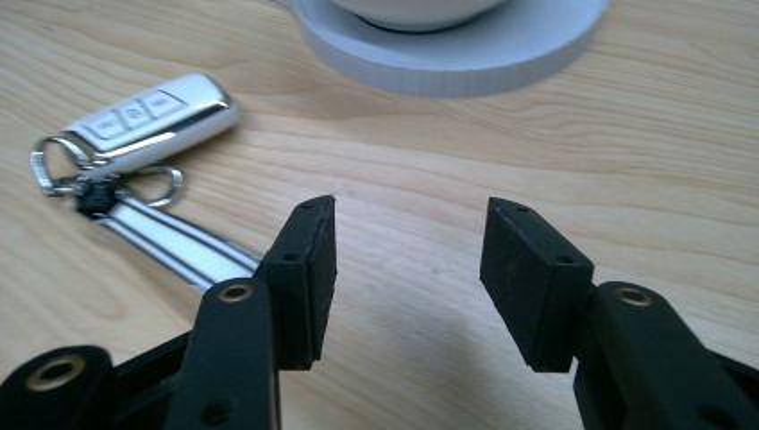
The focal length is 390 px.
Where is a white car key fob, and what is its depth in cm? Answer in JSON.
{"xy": [169, 117], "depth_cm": 15.8}
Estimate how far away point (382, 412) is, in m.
0.114
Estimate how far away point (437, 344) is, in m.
0.124
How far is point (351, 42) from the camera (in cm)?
18.8
